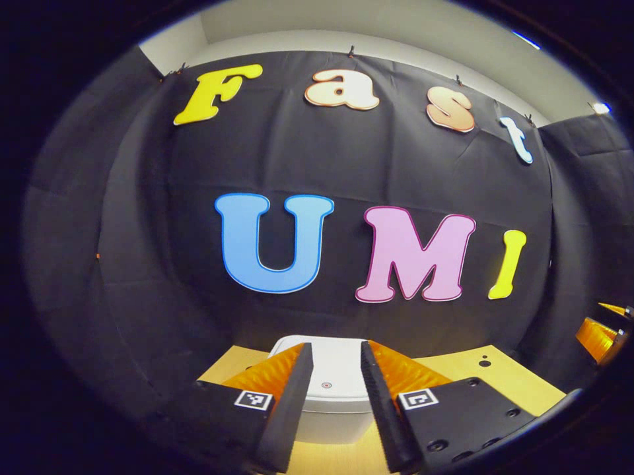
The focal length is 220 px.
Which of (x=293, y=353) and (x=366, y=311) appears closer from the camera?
(x=293, y=353)

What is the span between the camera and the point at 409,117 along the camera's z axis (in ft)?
1.66

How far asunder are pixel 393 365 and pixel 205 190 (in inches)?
24.48

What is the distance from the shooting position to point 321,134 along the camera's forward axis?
519 mm

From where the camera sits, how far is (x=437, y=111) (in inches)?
19.68

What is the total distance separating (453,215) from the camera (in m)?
0.52

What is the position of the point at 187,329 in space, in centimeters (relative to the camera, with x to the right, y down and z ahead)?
(-50.6, 38.7, 62.1)

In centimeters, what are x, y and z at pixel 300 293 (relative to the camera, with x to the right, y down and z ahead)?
(-5.0, 18.2, 58.3)

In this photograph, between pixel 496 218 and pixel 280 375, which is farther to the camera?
pixel 496 218

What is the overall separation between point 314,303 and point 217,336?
43.1 cm

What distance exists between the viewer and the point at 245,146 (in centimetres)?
52.3

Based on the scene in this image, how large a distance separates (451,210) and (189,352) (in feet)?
3.73

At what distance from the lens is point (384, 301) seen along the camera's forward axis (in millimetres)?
578

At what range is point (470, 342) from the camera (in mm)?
606

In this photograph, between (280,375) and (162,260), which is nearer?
(280,375)

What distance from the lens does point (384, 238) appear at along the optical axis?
0.54 m

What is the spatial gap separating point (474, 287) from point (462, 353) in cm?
38.7
